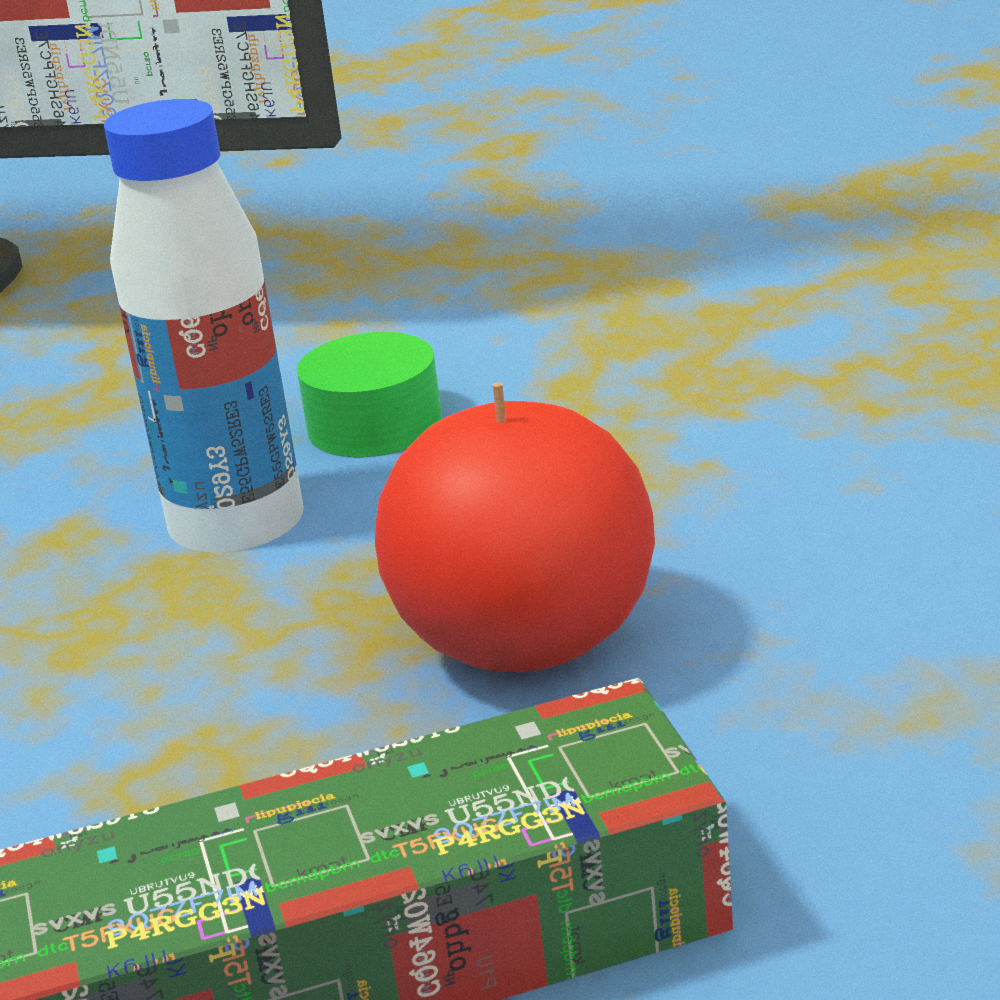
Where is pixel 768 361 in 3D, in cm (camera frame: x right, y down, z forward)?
(9.0, -4.7, 65.7)

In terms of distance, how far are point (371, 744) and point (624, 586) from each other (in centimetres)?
7.5

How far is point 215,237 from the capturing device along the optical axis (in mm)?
540

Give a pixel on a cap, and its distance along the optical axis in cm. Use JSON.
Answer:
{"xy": [369, 393], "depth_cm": 61.4}

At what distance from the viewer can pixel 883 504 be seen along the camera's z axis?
567 millimetres

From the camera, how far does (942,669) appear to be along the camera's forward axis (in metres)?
0.493

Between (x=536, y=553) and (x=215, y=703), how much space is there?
10.2cm

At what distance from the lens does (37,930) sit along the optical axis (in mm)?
386

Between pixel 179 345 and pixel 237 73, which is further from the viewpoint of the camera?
pixel 237 73

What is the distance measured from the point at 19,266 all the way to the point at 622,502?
39.6 centimetres

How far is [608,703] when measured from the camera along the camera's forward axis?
433 millimetres

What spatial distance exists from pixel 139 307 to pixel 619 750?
8.28 inches

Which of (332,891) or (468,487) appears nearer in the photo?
(332,891)

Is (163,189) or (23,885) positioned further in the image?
(163,189)

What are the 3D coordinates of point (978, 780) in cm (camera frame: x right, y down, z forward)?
(11.1, 6.5, 45.3)

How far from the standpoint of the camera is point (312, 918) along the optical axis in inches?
15.02

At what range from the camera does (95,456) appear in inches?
25.43

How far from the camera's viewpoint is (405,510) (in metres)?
0.484
